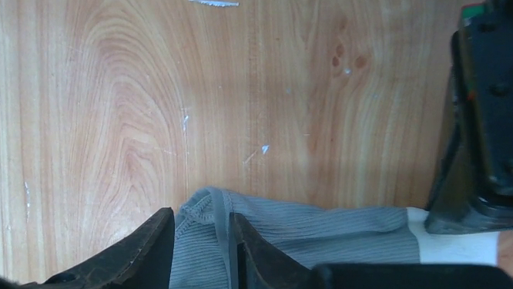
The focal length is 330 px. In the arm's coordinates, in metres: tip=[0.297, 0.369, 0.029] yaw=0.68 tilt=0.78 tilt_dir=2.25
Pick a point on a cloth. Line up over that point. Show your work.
Cloth: at (369, 234)
Spot straight below the gripper: (200, 214)
Gap right in the picture ~ 0.080 m
Gap up in the picture ~ -0.009 m
Picture right, in the arm's axes = (cos(yaw), sin(yaw)) = (cos(0.68), sin(0.68)) = (0.778, 0.629)
Picture up, in the arm's axes = (-sin(yaw), cos(yaw)) = (-0.629, 0.778)
Move = gap right * picture right + gap up * picture up = 0.080 * (0.778, 0.629) + (-0.009) * (-0.629, 0.778) = (0.068, 0.043) m
New position = tip + move = (0.297, 0.369) + (0.068, 0.043) = (0.365, 0.412) m
Length of the move = sqrt(0.068**2 + 0.043**2) = 0.080 m
Lined up before moving (within 0.02 m)? 0.080 >= 0.02, so no
